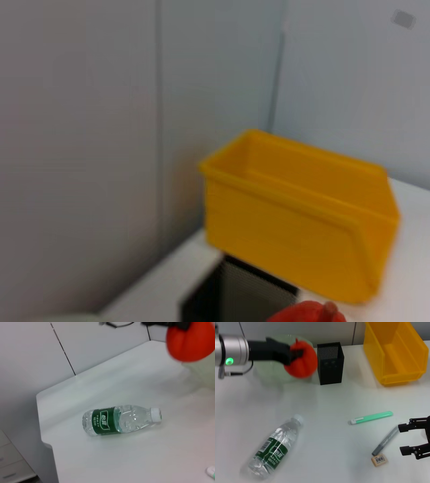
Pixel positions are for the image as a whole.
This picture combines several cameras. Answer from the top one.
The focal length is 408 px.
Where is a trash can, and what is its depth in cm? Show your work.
Location: (299, 211)
Opposite edges: (205, 189), (392, 243)
Span in the image = √((392 − 205)² + (243 − 189)²) = 195 px
Real span ≈ 21.8 cm
Depth = focal length × real span ÷ span in the image = 408 × 21.8 ÷ 195 = 45.6 cm
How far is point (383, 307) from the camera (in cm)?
46.0
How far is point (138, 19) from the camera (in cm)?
40.2
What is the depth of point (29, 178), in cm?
34.5
